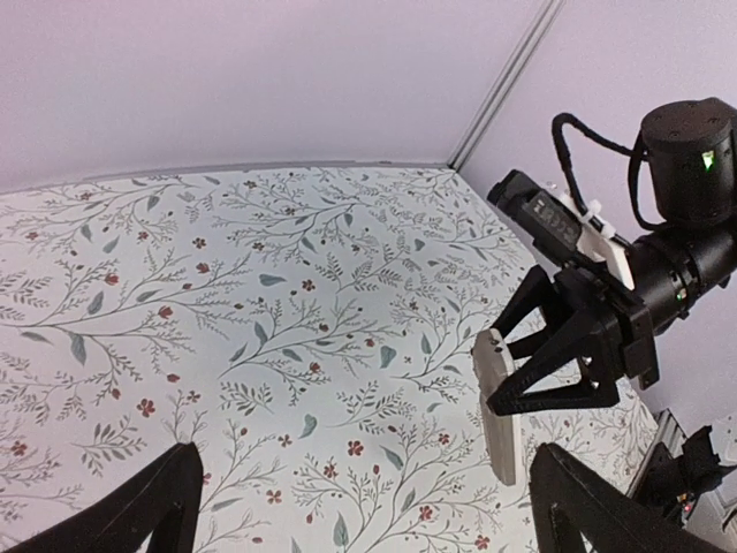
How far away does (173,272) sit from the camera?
401 millimetres

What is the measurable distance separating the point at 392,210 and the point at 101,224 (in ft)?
1.452

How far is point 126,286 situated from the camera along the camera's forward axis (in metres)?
0.364

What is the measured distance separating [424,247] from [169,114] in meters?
0.428

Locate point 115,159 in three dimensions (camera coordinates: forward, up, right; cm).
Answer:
(46.0, 15.5, -35.0)

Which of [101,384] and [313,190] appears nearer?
[101,384]

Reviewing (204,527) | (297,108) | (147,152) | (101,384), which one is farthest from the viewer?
(297,108)

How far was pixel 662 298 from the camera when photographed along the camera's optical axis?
0.620 feet

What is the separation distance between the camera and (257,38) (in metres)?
0.448

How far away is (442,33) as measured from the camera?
1.956 ft

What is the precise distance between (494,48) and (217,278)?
2.240 feet

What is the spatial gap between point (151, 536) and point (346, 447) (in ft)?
0.972

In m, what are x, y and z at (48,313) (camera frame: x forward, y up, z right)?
(0.303, -0.043, -0.316)

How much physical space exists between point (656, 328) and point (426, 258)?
16.23 inches

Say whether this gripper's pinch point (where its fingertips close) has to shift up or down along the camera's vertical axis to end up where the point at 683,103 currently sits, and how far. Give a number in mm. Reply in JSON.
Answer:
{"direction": "up", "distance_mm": 162}

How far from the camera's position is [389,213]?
2.096ft

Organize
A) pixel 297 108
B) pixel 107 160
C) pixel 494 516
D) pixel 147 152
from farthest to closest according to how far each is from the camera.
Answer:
pixel 297 108 → pixel 147 152 → pixel 107 160 → pixel 494 516

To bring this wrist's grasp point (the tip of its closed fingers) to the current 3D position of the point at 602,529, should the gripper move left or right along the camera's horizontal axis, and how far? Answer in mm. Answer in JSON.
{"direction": "right", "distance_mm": 48}

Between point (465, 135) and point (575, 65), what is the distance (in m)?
0.308

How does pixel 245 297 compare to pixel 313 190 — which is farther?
pixel 313 190

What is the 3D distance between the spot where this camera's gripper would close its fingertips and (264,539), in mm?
253

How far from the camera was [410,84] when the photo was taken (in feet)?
2.162

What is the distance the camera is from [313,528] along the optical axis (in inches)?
11.20

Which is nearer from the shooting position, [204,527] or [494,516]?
[204,527]

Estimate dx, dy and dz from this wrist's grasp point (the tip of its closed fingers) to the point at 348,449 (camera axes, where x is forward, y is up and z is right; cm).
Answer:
(25.6, -11.8, -1.7)

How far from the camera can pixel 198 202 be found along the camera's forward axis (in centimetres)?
48.6

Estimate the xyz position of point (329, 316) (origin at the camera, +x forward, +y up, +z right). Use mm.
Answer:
(450, -53, -41)
